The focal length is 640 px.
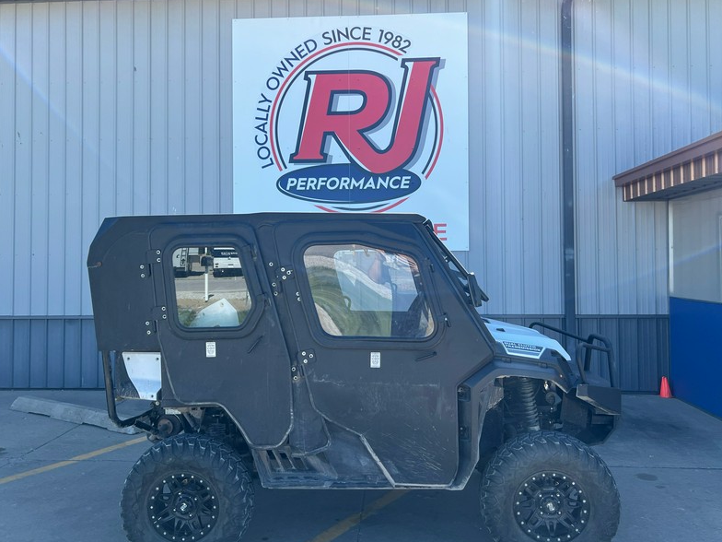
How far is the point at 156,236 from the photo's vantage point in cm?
415

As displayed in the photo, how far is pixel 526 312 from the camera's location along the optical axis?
872 centimetres

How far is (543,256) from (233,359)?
18.9 ft

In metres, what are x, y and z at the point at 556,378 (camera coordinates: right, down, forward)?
(1.26, 0.69, 4.12)

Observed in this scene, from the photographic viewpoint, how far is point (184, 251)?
4.16 m

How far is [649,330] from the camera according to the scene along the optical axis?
873 centimetres

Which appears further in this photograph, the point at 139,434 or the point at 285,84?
the point at 285,84

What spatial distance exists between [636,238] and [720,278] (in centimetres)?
135

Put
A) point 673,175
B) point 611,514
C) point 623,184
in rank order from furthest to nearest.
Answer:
point 623,184, point 673,175, point 611,514

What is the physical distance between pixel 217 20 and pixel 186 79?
0.95m

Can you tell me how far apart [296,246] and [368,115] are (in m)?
5.03

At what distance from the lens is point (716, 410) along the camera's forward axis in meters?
7.68

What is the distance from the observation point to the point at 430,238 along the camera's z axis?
4118mm

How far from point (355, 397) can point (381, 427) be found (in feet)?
0.80

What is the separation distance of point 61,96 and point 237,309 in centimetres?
675

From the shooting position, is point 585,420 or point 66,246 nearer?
point 585,420

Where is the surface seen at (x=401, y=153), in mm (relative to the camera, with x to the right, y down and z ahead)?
(547, -1607, 8681)

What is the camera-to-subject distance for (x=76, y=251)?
908cm

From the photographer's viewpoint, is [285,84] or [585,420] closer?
[585,420]

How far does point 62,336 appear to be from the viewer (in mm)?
9091

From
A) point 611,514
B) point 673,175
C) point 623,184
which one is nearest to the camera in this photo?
point 611,514

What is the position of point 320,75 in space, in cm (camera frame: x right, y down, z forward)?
(-57, -271, 874)

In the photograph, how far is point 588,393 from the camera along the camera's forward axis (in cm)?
419
